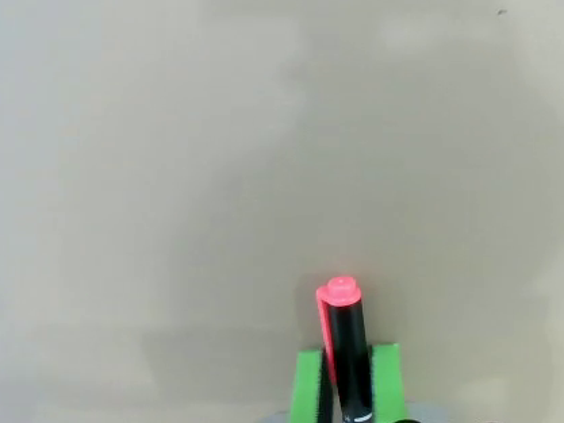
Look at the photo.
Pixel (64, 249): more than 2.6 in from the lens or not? Yes.
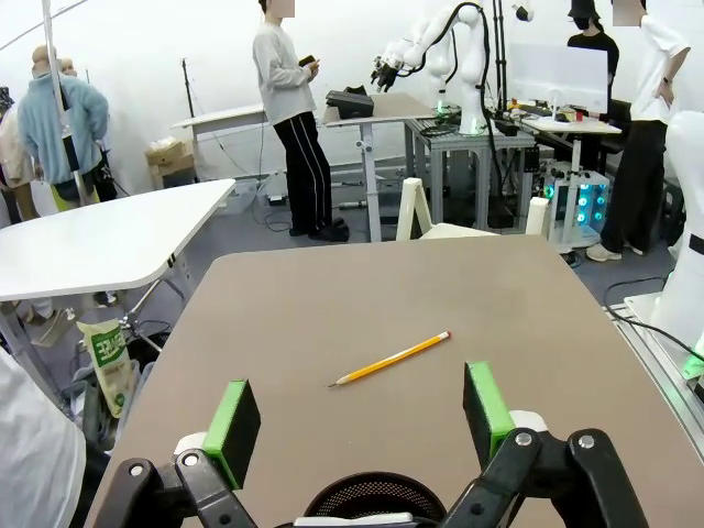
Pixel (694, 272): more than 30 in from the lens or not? No.
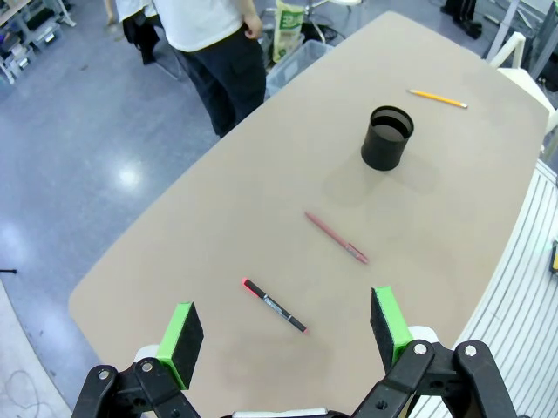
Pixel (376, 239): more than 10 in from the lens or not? Yes.
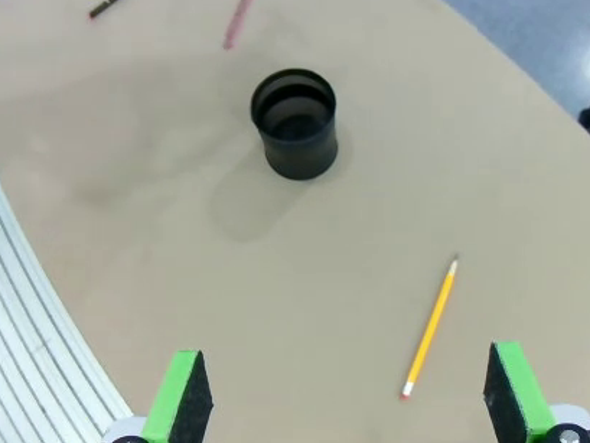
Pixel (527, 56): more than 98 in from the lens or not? No.
